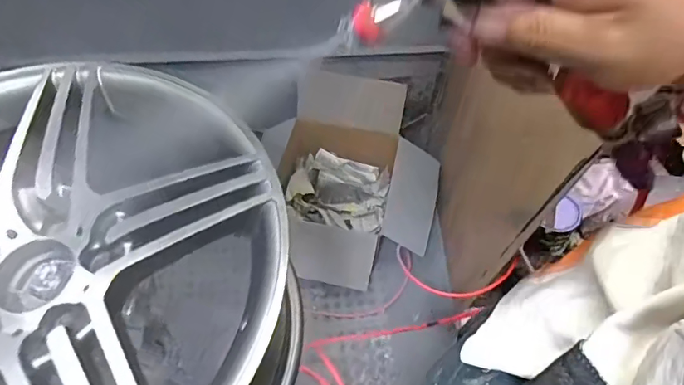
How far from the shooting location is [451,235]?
1.377 metres

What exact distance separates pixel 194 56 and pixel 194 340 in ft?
2.553

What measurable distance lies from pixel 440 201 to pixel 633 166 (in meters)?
1.127

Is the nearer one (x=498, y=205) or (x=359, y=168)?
(x=498, y=205)

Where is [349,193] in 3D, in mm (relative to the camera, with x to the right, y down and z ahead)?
(25, 4, 1471)

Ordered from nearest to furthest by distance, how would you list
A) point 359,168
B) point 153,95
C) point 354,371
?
point 153,95 → point 354,371 → point 359,168

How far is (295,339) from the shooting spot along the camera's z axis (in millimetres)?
617

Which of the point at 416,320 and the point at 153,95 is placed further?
the point at 416,320

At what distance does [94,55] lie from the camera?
121.7 centimetres

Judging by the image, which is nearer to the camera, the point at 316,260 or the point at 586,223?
the point at 586,223

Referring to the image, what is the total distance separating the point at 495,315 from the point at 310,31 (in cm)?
100.2

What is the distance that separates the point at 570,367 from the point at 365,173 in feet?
4.100

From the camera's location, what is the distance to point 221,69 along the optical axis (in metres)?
1.301

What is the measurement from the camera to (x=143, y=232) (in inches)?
17.91

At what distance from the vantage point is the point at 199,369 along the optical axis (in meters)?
0.801

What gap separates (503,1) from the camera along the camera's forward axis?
0.743 feet

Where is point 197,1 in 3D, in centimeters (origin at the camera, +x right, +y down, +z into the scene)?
(-34.2, -45.2, 111.9)

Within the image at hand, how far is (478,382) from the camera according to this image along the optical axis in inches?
12.67

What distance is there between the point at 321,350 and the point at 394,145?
640 mm

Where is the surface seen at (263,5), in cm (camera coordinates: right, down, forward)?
(-18.8, -44.8, 113.2)

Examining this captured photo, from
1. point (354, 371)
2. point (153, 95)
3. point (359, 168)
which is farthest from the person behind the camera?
point (359, 168)

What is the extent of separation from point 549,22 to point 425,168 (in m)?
1.261

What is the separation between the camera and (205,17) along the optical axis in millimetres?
1163
